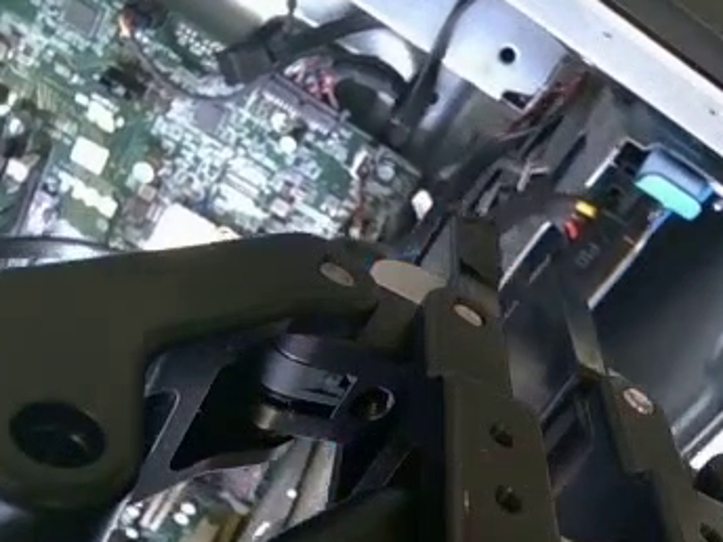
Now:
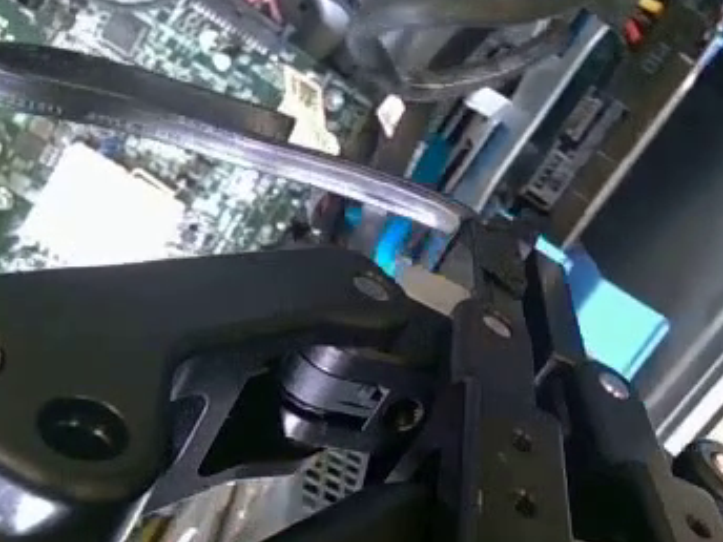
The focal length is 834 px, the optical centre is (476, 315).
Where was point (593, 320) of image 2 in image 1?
hidden
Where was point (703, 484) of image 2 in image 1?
on the gripper
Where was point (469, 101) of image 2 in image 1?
hidden
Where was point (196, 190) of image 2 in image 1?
hidden
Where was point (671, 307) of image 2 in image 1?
hidden
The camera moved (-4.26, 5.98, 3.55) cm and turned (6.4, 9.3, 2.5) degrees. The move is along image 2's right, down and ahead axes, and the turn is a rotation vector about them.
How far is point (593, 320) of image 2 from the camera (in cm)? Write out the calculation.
Match in image 1: hidden, so can't triangulate
Depth by eye ≈ 19.8 cm
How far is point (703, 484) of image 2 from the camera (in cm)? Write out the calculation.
Match in image 1: it moves with the camera, so can't triangulate
Depth by eye ≈ 11.1 cm
